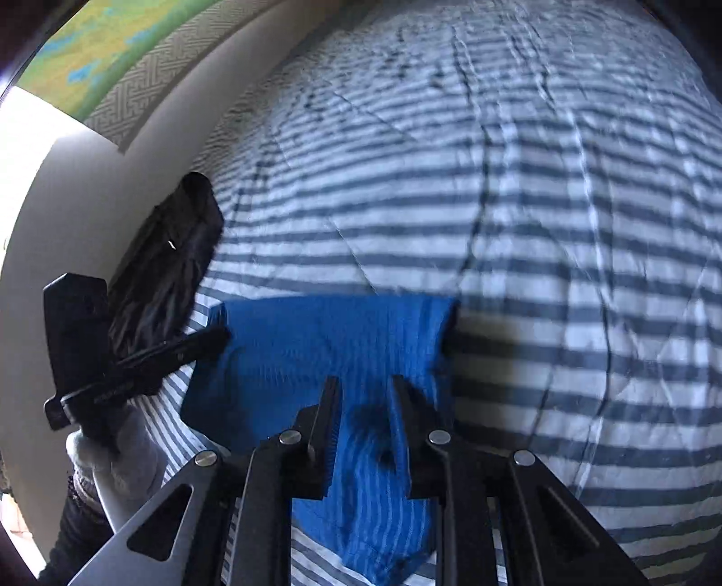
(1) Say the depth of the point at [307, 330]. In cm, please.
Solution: 16.4
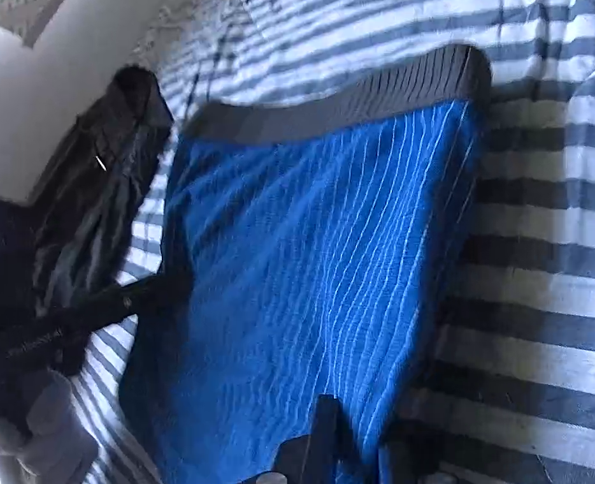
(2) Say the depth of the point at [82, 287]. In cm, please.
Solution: 32.9
